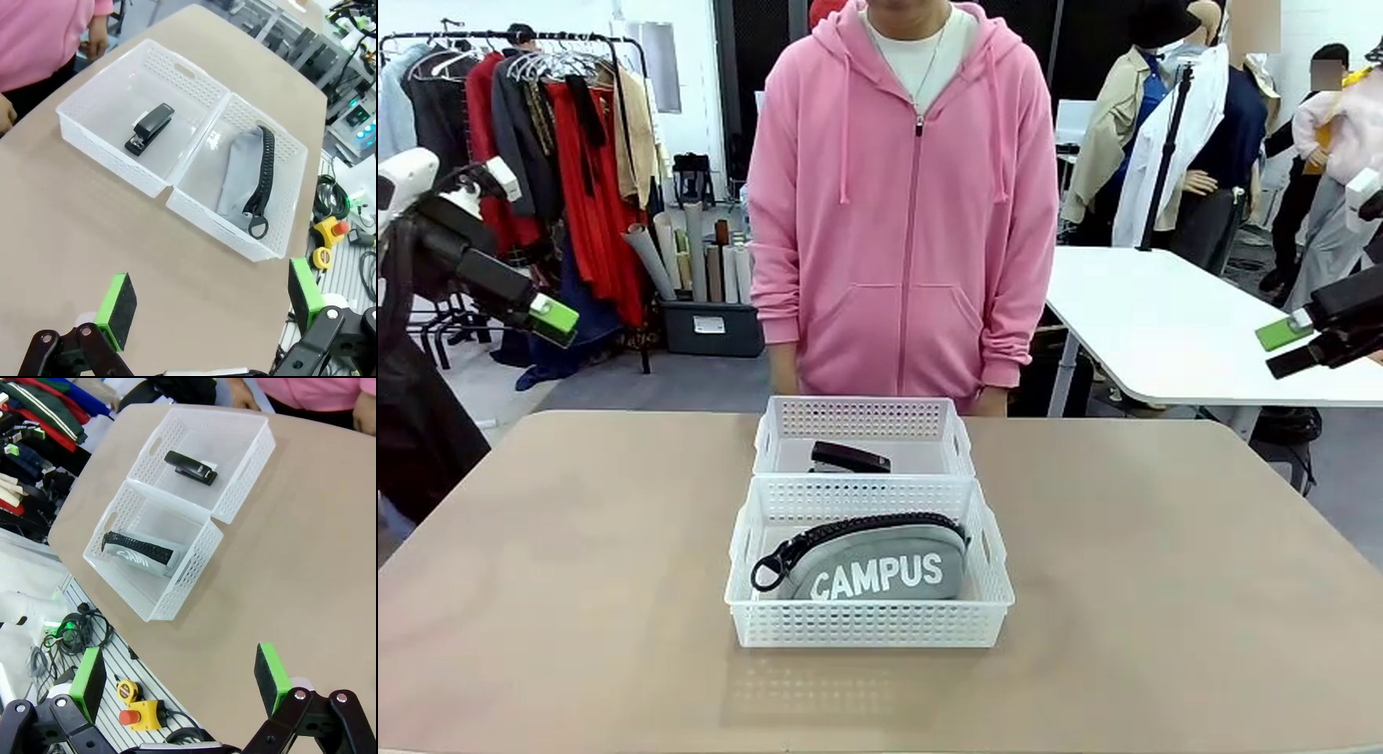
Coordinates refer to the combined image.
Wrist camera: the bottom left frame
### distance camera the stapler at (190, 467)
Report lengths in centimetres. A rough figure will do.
roughly 58cm

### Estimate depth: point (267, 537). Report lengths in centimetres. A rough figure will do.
roughly 48cm

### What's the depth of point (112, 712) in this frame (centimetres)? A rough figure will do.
roughly 73cm

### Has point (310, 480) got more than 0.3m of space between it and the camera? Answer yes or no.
yes

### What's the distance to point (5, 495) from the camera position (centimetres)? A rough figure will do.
roughly 155cm

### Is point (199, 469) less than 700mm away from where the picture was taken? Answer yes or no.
yes

